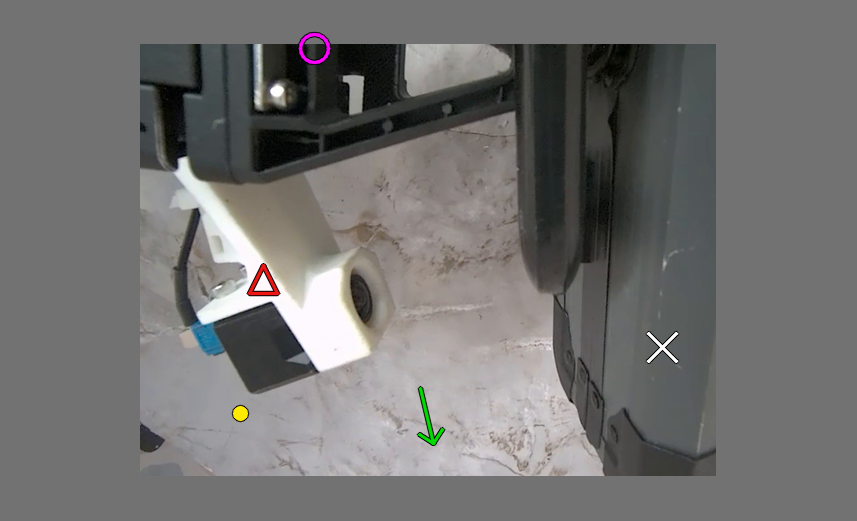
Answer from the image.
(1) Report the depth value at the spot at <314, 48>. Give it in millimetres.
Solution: 113
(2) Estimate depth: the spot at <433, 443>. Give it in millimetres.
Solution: 388
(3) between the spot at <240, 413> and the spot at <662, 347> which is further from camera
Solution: spot at <240, 413>
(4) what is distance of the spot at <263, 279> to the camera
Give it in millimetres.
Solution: 161
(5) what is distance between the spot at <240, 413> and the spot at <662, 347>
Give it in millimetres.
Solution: 392
